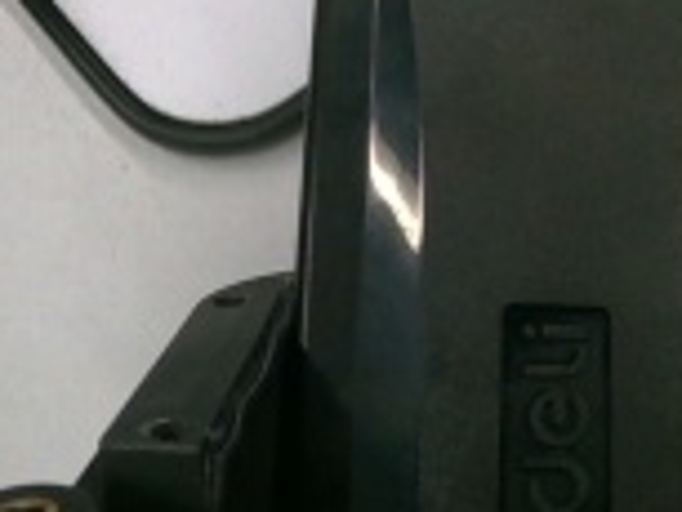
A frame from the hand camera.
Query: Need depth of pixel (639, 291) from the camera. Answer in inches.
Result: 3.0
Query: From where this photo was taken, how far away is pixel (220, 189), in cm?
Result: 13.7
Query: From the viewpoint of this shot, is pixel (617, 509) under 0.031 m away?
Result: no
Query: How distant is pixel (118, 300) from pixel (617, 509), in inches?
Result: 3.2
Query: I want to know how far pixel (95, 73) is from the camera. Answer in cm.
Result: 14.2
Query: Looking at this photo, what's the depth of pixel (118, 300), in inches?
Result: 5.3
